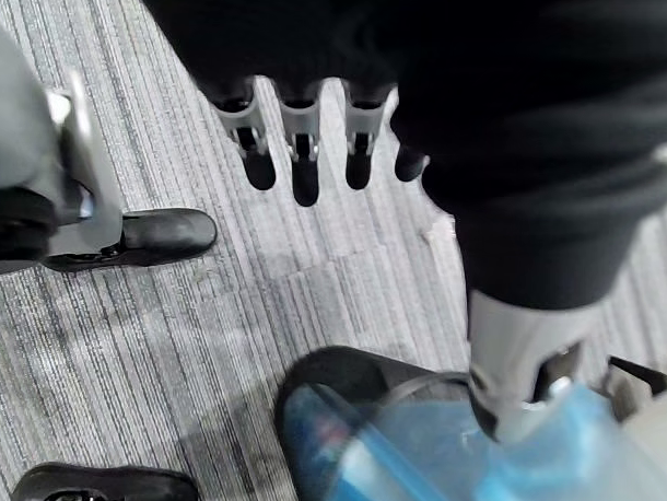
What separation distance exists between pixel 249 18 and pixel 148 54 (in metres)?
0.53

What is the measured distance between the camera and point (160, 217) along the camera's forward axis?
42.1 cm

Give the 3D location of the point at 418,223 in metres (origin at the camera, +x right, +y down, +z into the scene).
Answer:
(0.151, -0.047, 0.583)

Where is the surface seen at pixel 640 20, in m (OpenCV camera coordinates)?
(0.035, -0.026, 0.037)

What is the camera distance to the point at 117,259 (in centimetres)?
40.4

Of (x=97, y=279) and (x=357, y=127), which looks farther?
(x=97, y=279)

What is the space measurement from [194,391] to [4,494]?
22.8cm

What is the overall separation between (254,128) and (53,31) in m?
0.50

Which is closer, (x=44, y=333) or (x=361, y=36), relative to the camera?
(x=361, y=36)

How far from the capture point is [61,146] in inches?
5.84

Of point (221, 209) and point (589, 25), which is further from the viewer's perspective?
point (221, 209)

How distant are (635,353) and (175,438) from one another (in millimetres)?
959

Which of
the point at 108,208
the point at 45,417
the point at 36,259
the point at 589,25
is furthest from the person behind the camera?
the point at 45,417

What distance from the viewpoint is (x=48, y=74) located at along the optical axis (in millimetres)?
429

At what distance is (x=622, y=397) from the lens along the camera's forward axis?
680 millimetres

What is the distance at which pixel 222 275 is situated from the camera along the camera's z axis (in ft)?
1.54

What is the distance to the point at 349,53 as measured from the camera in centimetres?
6.9

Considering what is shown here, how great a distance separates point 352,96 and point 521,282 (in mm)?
99

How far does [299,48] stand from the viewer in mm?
71

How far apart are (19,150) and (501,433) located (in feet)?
0.58

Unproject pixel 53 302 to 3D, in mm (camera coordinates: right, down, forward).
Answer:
(-339, 63, 406)

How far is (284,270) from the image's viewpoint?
0.50 metres

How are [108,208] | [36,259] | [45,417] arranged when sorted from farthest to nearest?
1. [45,417]
2. [108,208]
3. [36,259]
